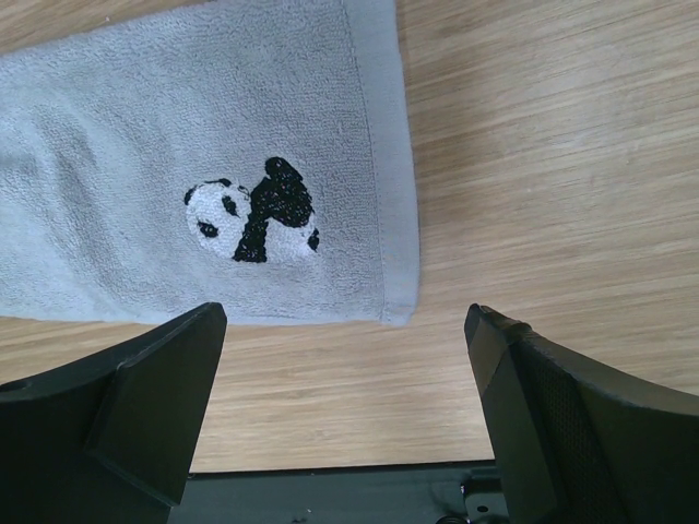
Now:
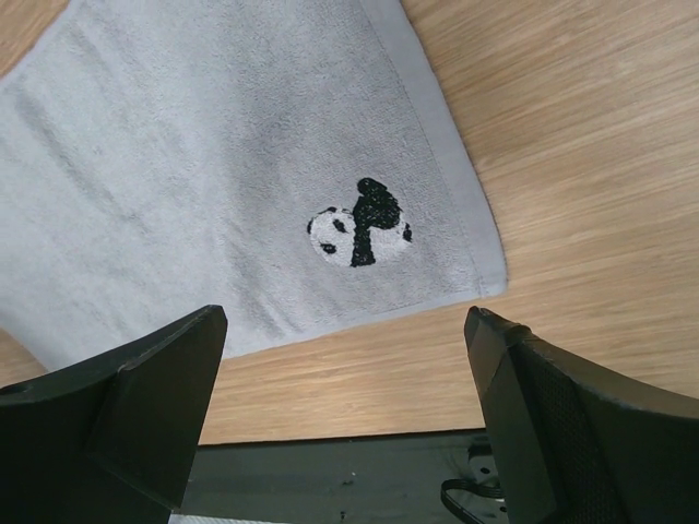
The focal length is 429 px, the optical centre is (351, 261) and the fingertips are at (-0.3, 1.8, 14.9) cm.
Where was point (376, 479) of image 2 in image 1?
[338, 516]
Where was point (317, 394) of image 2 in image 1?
[278, 419]
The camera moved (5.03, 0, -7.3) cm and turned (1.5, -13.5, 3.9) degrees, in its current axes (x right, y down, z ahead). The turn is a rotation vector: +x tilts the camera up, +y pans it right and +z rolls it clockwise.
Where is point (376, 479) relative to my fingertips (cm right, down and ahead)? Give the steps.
Match in image 1: (338, 516)
Lens distortion: small
Corrected for the turn = (338, 516) rotated by (-1.5, 13.5, -3.9) degrees = (460, 535)
Parallax in x = 460 - 376 = 84 px
Pixels from centre = 460 - 351 = 109 px
Depth = (focal length * move right - pixels from centre * move ahead) / parallax = (429 * 5.03 - 109 * (-7.3)) / 84 = (2157.87 - (-795.7)) / 84 = 2953.57 / 84 = 35.2 cm
Right of the camera ≈ 2.1 cm
Down from the camera ≈ 18.1 cm
Offset = (right, down, depth) - fingertips = (2.1, 18.1, 35.2) - (-0.3, 1.8, 14.9) = (2.4, 16.3, 20.3) cm
Between the fingers? no
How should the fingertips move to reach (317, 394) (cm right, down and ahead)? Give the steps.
Match in image 1: (278, 419)
Lens distortion: small
Corrected for the turn = (278, 419) rotated by (-1.5, 13.5, -3.9) degrees = (391, 432)
Parallax in x = 391 - 317 = 74 px
Pixels from centre = 391 - 351 = 40 px
Depth = (focal length * move right - pixels from centre * move ahead) / parallax = (429 * 5.03 - 40 * (-7.3)) / 74 = (2157.87 - (-292)) / 74 = 2449.87 / 74 = 33.1 cm
Right of the camera = (x - centre x) * depth / focal length = (317 - 351) * 33.1 / 429 = -2.6 cm
Down from the camera = (y - centre y) * depth / focal length = (394 - 261) * 33.1 / 429 = 10.3 cm
Offset = (right, down, depth) - fingertips = (-2.6, 10.3, 33.1) - (-0.3, 1.8, 14.9) = (-2.3, 8.5, 18.2) cm
Between the fingers? no
